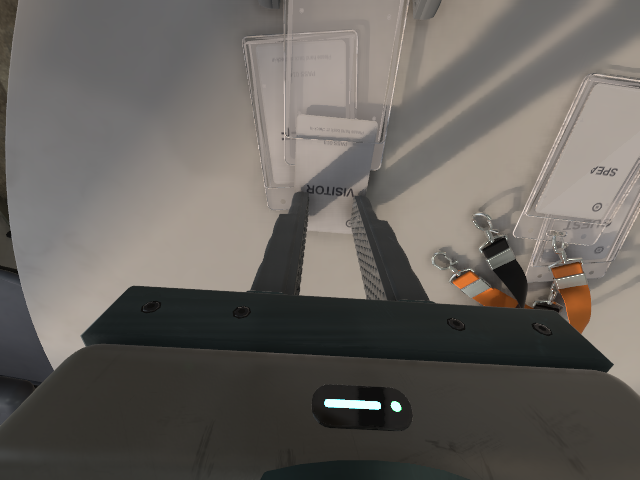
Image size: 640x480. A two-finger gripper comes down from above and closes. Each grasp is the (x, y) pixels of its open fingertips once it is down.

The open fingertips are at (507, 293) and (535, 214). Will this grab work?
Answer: No

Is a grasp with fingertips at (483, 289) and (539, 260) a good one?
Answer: Yes

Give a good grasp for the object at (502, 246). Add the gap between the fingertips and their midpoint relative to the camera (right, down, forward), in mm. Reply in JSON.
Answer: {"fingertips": [[491, 295], [507, 218]], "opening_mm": 80, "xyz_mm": [153, 17, 230]}

